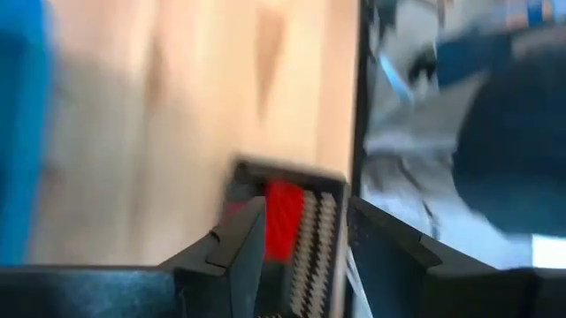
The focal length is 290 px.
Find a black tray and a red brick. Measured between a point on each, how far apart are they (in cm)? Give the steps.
Black tray: pixel (323, 231), depth ≈ 27.5 cm
Red brick: pixel (285, 221), depth ≈ 25.2 cm
Offset in the image plane ≈ 3.9 cm
Depth offset = 27.5 − 25.2 = 2.3 cm
Total distance = √(offset in the image plane² + depth offset²) = √(3.9² + 2.3²) = 4.5 cm
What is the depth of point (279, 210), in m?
0.248
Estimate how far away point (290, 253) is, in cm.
26.2
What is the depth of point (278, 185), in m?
0.247
